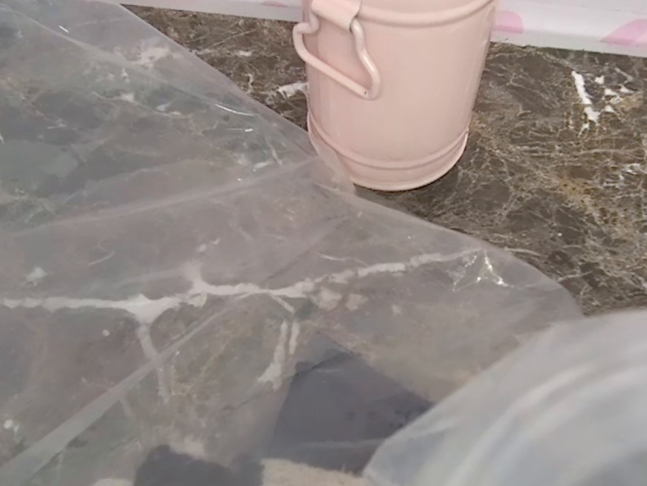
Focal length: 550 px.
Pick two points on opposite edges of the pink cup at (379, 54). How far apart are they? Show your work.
Physical size ~ 8.5 cm
Opposite edges: (294, 43), (482, 68)
Apparent size = sqrt((482 - 294)**2 + (68 - 43)**2) = 190 px
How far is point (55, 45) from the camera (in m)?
0.337
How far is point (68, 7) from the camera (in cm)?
35.3
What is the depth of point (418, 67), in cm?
22.9
